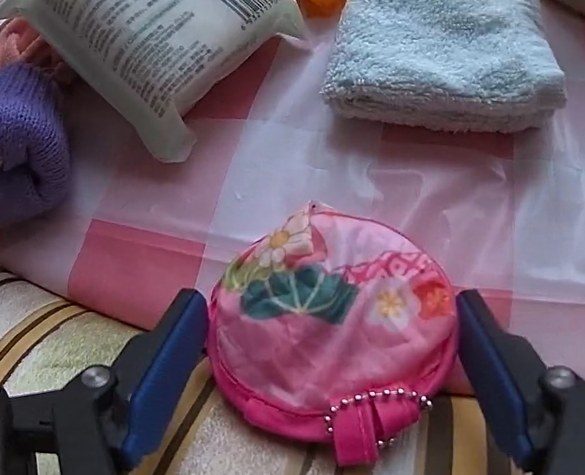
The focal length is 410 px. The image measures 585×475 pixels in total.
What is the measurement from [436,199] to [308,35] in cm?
10.2

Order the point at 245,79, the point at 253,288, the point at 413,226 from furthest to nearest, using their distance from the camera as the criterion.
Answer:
the point at 245,79
the point at 413,226
the point at 253,288

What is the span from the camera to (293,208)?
151mm

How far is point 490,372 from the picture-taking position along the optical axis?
8.4 centimetres

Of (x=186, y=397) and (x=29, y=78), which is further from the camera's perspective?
(x=29, y=78)

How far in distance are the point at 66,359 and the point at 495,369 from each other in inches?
5.15

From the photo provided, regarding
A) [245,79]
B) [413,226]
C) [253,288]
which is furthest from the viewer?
[245,79]

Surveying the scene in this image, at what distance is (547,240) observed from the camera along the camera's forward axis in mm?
132

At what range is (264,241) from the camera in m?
0.129

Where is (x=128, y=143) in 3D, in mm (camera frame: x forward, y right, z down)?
(173, -75, -41)

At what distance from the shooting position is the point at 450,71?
0.437ft

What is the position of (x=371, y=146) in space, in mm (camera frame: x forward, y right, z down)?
(156, 31, -36)

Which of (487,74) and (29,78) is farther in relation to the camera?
(29,78)

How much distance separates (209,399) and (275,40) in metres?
0.161

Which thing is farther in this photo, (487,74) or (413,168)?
(413,168)

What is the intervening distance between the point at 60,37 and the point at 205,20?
6.6cm

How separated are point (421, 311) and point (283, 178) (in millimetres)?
75

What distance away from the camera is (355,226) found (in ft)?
0.402

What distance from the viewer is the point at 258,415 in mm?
103

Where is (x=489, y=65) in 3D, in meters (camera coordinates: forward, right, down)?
(0.128, 0.072, -0.062)

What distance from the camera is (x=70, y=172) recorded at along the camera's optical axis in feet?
0.519

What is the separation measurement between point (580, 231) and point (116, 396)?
16.0 centimetres

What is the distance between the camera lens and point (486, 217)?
0.139 m
